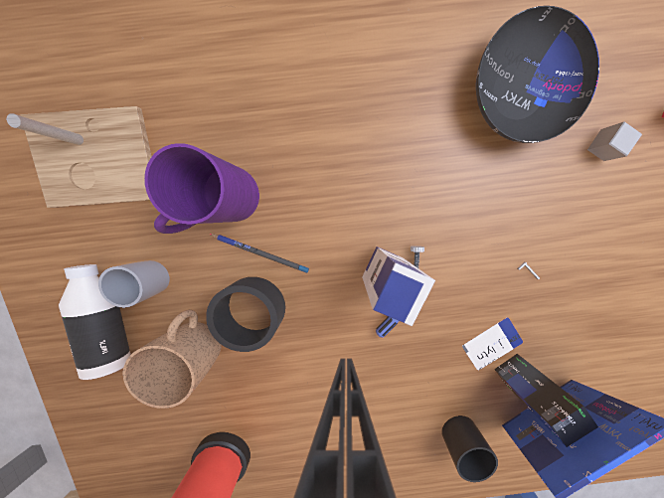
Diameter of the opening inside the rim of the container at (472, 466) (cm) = 5.6
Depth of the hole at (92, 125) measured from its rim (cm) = 0.4
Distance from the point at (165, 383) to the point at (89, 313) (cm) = 13.2
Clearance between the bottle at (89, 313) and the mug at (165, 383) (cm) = 4.7
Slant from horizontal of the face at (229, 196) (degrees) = 90
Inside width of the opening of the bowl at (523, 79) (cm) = 14.5
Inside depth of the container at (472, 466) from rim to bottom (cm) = 5.7
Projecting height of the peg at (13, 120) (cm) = 6.4
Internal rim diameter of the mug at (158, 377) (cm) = 7.9
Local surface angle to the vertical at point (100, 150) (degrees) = 90
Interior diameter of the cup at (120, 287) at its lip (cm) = 4.7
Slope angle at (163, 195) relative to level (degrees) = 90
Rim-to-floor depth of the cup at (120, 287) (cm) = 4.6
